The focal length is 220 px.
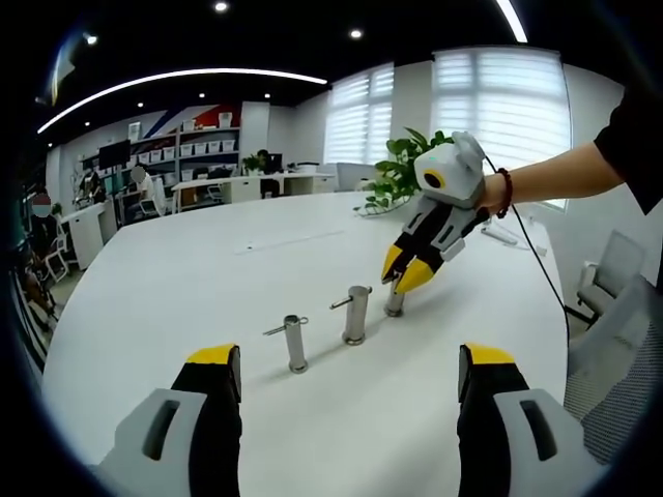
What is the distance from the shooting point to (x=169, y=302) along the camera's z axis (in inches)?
9.51

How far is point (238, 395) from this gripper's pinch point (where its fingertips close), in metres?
0.066

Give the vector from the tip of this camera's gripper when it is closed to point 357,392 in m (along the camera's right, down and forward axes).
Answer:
(0.008, 0.068, 0.050)

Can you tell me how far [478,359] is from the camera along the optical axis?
0.261ft

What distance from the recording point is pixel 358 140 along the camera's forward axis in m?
3.477

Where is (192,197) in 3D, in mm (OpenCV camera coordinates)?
(-3149, -1119, 3623)

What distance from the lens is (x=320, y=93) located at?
4103mm

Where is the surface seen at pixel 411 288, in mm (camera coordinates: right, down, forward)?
(77, 42, 240)

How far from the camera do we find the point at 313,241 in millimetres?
506

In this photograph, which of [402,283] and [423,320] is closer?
[402,283]

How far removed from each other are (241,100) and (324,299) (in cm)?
593.6

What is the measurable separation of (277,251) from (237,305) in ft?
0.634

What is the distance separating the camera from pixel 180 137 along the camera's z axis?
3373 millimetres

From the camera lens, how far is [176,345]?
178 millimetres

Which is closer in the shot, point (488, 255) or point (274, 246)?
point (274, 246)

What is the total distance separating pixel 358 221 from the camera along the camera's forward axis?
2.297 ft

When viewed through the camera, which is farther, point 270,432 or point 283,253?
point 283,253

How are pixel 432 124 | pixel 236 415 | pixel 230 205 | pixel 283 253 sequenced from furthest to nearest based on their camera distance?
1. pixel 432 124
2. pixel 230 205
3. pixel 283 253
4. pixel 236 415

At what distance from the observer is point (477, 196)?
0.697 feet

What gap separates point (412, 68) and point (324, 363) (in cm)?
349.9

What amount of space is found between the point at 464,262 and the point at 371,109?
11.735 ft

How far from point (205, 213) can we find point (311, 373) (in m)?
0.796

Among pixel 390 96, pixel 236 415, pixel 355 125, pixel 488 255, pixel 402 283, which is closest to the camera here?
pixel 236 415

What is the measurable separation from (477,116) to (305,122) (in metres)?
4.184

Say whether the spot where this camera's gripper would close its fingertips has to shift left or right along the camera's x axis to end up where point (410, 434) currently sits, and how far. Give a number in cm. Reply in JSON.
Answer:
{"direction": "right", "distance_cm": 4.9}

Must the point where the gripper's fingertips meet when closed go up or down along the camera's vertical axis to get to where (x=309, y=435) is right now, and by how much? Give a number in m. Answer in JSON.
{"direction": "down", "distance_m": 0.083}

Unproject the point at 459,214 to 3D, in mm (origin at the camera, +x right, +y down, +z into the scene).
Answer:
(134, -43, 229)
